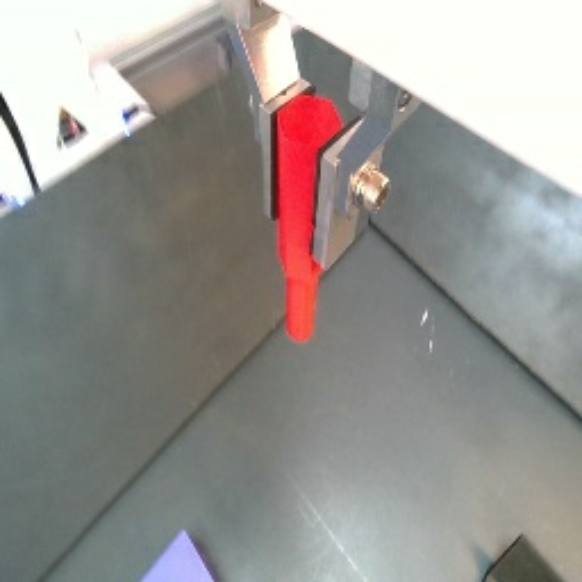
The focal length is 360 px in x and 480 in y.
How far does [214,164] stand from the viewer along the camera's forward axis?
14.32 inches

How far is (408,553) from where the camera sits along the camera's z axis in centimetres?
32.6

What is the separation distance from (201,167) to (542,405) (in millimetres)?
417

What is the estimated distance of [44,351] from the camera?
29.4 cm

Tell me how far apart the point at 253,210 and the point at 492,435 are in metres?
0.314

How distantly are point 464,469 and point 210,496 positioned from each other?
256 mm

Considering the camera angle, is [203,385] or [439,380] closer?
[203,385]

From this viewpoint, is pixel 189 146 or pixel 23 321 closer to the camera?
pixel 23 321

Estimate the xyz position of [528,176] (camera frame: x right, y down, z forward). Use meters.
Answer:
(0.275, -0.099, 0.396)

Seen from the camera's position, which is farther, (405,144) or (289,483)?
(405,144)

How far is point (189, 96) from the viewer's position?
0.345 meters

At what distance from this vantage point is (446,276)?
0.447 meters

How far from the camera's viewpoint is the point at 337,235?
0.143 meters

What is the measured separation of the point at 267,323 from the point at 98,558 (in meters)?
0.232

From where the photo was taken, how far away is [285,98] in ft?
0.440

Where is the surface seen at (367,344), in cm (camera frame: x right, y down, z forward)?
(9.8, 4.5, 41.9)

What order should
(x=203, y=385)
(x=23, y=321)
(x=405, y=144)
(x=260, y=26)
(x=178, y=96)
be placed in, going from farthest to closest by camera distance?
(x=178, y=96) > (x=405, y=144) > (x=203, y=385) > (x=23, y=321) > (x=260, y=26)

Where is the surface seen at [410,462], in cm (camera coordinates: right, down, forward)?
(12.9, 12.9, 36.1)

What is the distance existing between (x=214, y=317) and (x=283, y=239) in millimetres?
232

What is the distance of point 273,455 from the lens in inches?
14.22

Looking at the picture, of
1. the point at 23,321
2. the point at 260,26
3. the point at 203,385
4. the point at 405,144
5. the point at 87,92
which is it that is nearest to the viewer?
the point at 260,26

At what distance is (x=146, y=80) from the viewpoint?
727 mm

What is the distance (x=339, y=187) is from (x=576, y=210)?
0.389 m
